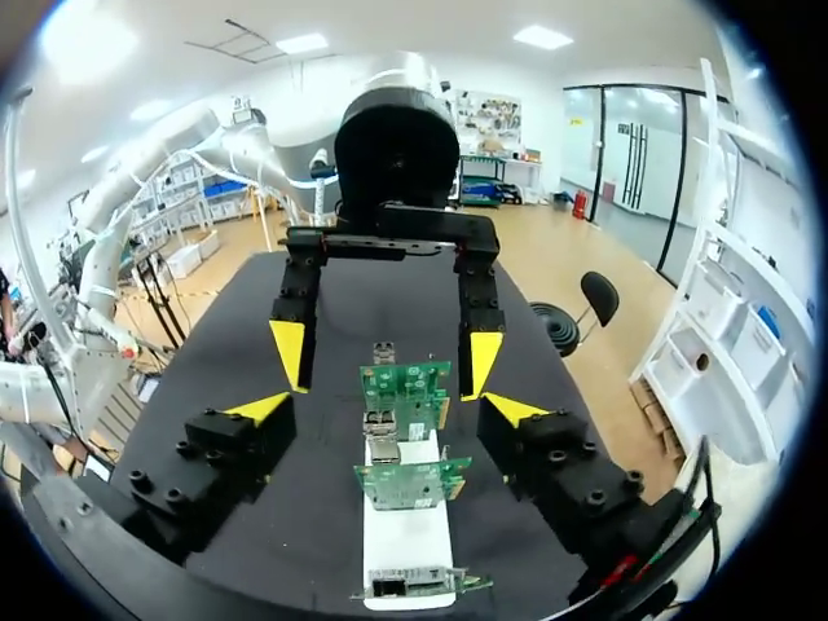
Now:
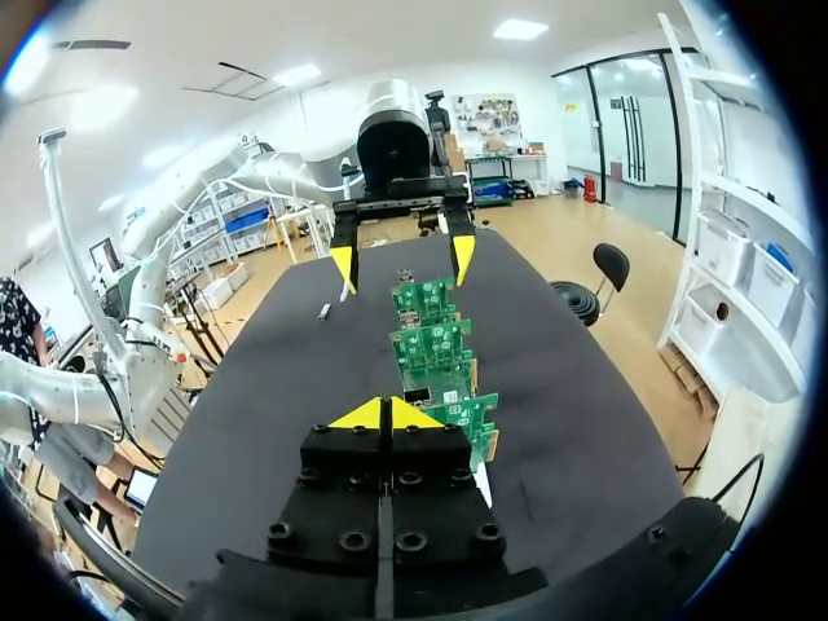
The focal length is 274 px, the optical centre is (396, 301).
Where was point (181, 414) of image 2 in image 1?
[130, 412]
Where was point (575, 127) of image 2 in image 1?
[576, 142]
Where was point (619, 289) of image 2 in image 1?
[603, 323]
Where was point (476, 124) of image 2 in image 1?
[476, 122]
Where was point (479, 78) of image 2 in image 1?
[488, 76]
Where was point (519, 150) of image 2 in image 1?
[515, 155]
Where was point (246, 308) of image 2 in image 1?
[213, 281]
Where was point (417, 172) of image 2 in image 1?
[428, 199]
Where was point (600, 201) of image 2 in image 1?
[588, 219]
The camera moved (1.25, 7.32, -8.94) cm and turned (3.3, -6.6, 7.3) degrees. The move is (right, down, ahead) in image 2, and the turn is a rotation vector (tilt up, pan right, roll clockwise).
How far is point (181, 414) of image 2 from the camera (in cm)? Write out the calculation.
Match in image 1: (130, 412)
Lens distortion: too large to triangulate
Estimated depth: about 55.4 cm
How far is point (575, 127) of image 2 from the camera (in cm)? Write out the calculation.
Match in image 1: (576, 142)
Lens distortion: too large to triangulate
Estimated depth: about 305.3 cm
